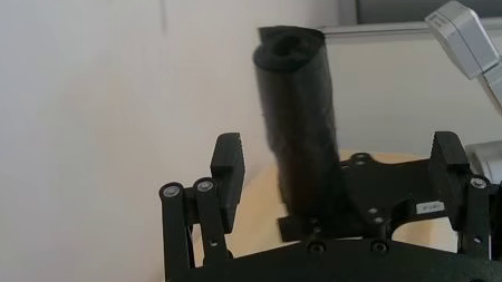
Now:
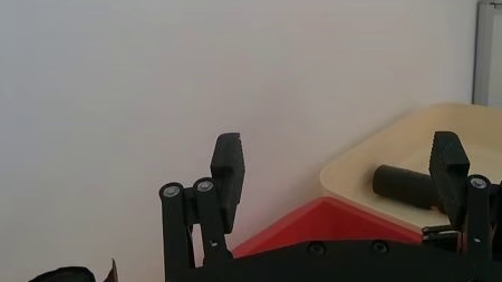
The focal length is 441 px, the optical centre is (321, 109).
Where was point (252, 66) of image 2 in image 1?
[25, 181]
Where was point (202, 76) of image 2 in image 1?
out of view
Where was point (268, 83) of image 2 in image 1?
[57, 195]
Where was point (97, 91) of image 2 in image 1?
out of view
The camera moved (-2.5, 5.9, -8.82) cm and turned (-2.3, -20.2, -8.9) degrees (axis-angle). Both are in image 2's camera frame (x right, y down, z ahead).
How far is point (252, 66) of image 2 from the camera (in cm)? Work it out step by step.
In image 1: (25, 181)
Lens distortion: small
Corrected for the turn = (25, 181) rotated by (2.3, 20.2, 8.9) degrees = (209, 125)
Disparity in y = 125 - 66 = 59 px
Pixels from centre = 125 - 109 = 16 px
Depth = (focal length * move down - pixels from centre * move ahead) / disparity = (441 * 5.9 - 16 * (-8.82)) / 59 = (2601.9 - (-141.12)) / 59 = 2743.02 / 59 = 46.5 cm
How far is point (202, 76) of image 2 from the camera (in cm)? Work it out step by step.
In image 1: out of view, so can't triangulate
Estimated depth ≈ 41.6 cm
